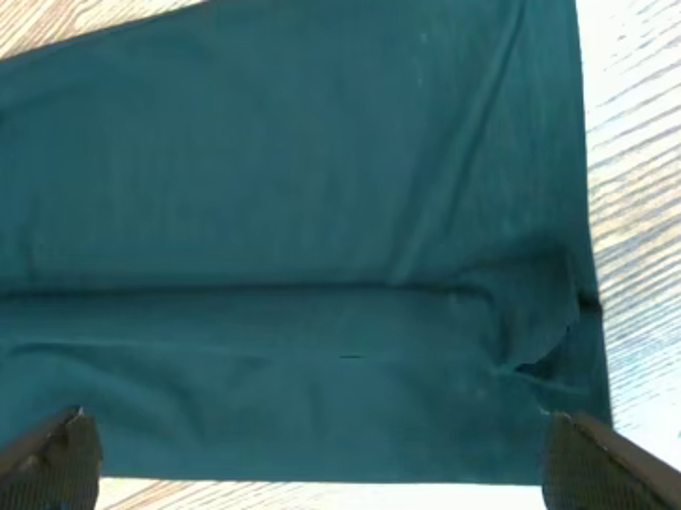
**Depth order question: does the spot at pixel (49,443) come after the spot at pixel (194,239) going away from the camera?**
no

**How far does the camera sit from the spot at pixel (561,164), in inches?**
12.0 inches

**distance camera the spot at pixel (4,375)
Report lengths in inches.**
16.1 inches

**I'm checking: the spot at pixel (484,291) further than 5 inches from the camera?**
yes

